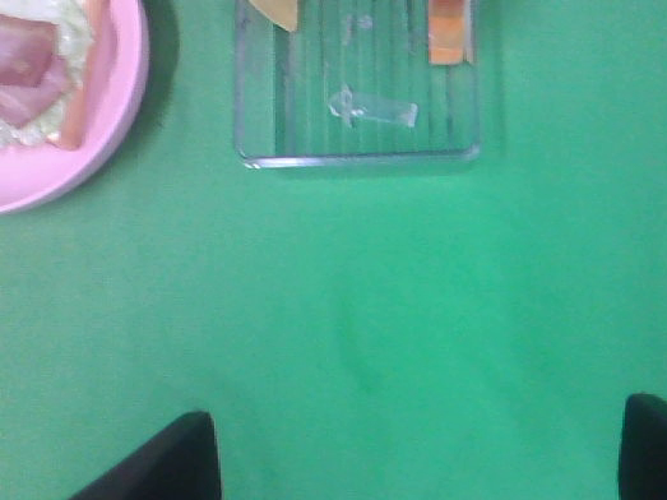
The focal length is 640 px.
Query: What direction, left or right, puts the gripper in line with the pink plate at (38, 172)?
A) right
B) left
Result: B
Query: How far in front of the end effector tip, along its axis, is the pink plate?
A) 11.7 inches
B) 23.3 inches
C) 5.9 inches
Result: A
